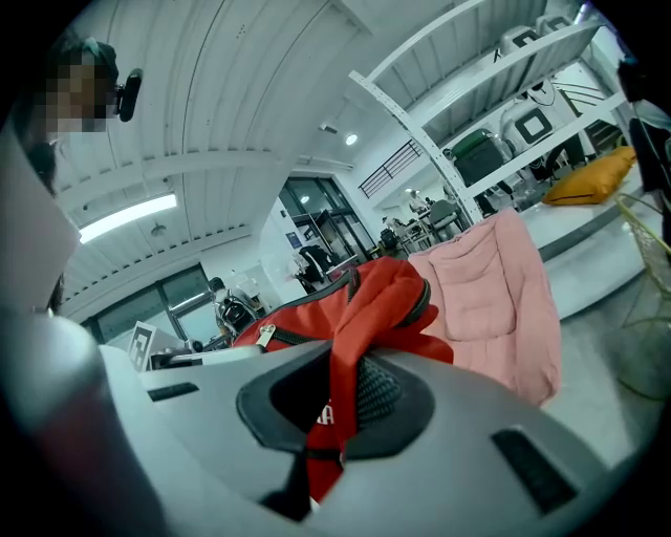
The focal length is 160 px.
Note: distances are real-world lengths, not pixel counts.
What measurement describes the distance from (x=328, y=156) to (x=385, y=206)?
3139 millimetres

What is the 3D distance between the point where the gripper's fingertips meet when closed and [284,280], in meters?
3.052

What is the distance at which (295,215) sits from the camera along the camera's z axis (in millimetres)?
4530

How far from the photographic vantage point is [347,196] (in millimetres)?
6121

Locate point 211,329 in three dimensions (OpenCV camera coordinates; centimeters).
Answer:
(-237.5, 118.0, 237.1)

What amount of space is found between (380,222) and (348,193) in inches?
70.52

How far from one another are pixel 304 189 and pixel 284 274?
11.262ft

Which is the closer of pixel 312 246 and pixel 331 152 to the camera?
pixel 312 246

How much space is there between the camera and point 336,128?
4035 millimetres

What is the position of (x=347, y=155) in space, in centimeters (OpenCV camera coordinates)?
(33.6, -462.0, 588.7)

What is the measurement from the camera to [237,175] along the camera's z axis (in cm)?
181.3

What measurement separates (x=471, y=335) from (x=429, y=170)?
6041 mm

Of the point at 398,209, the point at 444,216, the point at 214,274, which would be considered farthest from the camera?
the point at 398,209

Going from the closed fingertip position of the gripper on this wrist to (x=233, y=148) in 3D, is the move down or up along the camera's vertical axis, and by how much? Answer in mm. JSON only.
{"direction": "up", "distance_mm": 1428}

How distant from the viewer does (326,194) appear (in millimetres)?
5707

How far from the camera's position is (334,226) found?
15.073ft

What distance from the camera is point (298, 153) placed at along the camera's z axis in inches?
74.93

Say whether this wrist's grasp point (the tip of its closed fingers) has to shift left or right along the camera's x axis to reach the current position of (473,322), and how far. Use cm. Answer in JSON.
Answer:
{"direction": "right", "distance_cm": 63.0}

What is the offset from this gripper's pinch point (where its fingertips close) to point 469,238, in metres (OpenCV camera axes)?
(0.604, -0.180, 0.505)

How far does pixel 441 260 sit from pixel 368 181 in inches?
264.15

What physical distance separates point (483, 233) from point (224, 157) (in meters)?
2.366

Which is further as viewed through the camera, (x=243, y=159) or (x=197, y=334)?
(x=197, y=334)

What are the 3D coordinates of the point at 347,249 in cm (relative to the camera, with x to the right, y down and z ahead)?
(23.2, -49.1, 453.7)

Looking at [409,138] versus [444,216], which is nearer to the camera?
[444,216]

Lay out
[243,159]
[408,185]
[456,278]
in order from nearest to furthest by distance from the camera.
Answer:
1. [456,278]
2. [243,159]
3. [408,185]

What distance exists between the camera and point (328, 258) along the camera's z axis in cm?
383.8

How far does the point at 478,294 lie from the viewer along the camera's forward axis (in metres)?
0.602
